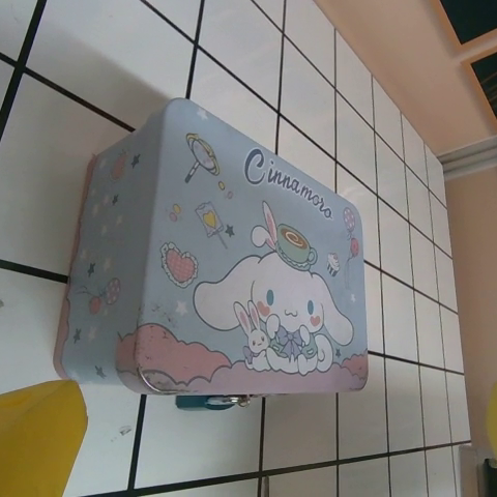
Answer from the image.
Before I pick it up, is the pastel tin box wider than 20 cm?
A) No
B) Yes
Answer: A)
how long is the thing, the pastel tin box
A) 18.1 cm
B) 37.4 cm
Answer: A)
Estimate depth: the pastel tin box.
A) 18.0 cm
B) 35.4 cm
Answer: A)
